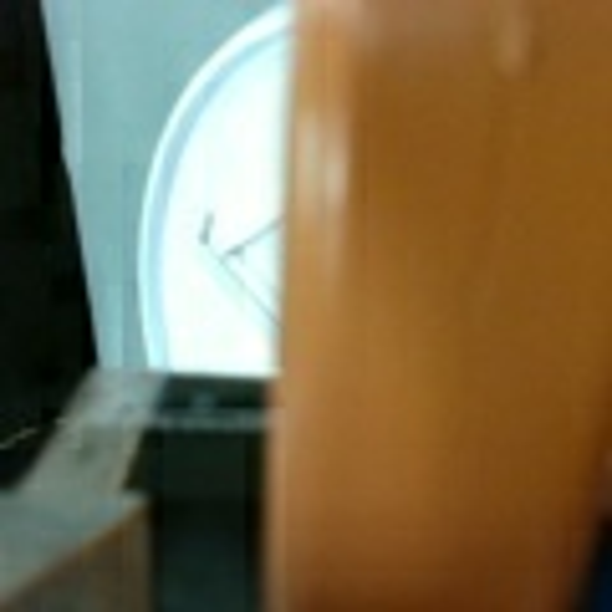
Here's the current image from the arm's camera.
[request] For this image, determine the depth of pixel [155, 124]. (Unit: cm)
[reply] It's 47.5 cm away.
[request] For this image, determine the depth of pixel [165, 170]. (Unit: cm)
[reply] It's 32.5 cm away.
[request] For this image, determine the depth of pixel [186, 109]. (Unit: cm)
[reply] It's 29.7 cm away.
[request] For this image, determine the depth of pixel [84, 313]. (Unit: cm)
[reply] It's 69.9 cm away.
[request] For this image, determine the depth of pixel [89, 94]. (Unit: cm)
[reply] It's 52.2 cm away.
